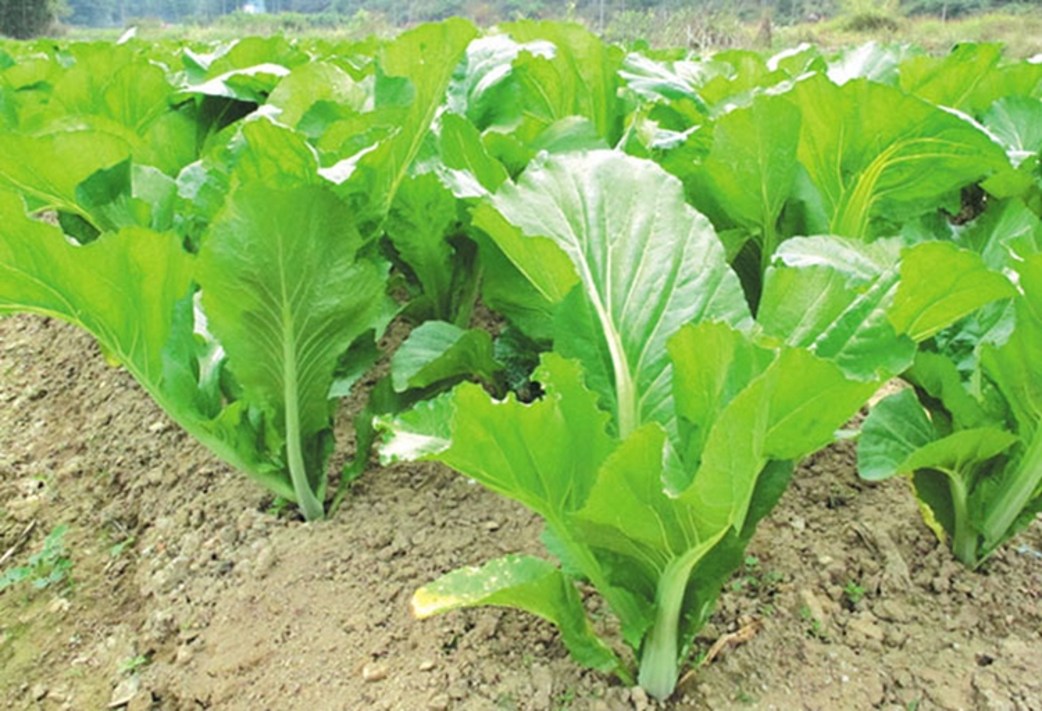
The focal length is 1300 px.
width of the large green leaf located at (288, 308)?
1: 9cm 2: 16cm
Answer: 2
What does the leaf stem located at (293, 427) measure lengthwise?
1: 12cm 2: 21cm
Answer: 2
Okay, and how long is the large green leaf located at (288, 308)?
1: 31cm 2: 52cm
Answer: 1
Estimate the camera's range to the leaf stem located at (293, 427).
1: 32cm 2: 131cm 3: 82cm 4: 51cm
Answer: 2
